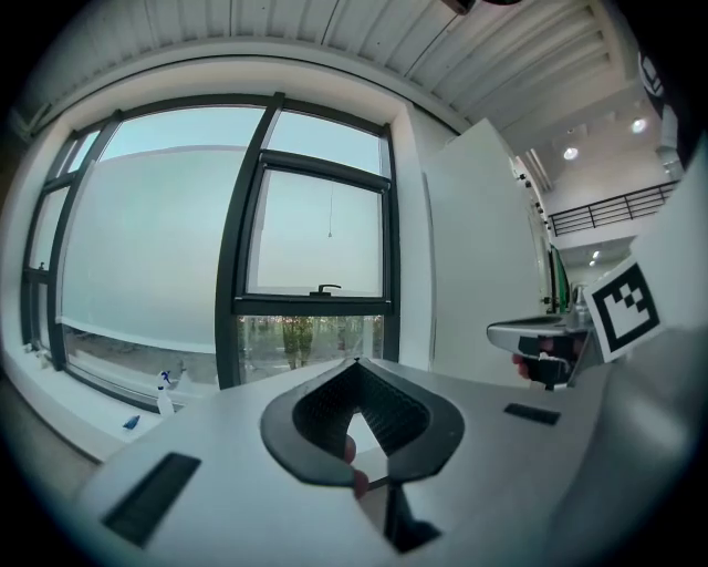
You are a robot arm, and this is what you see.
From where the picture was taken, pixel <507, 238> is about 435 mm away.
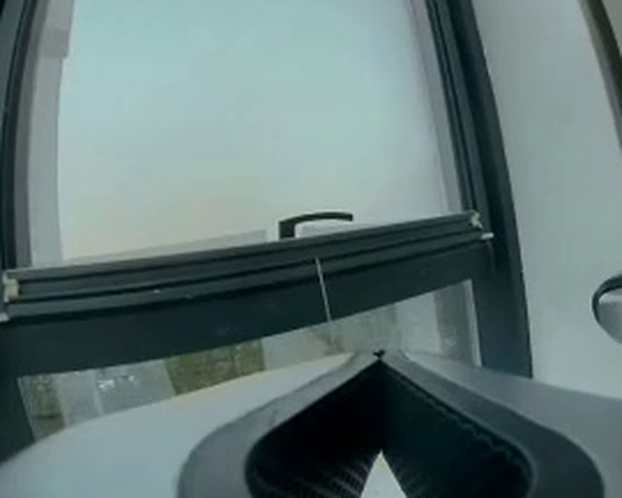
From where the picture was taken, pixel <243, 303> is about 504 mm away.
